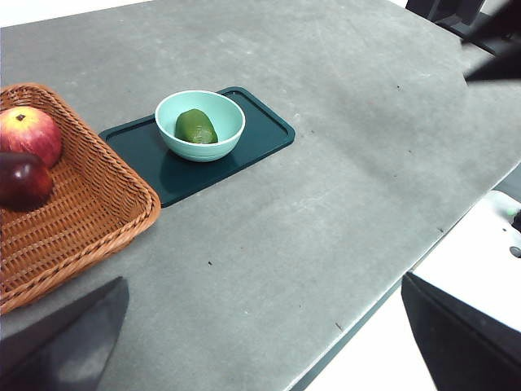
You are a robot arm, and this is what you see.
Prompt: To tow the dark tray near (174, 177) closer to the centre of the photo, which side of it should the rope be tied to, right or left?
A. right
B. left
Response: A

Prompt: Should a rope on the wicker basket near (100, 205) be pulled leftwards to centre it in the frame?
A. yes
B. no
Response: B

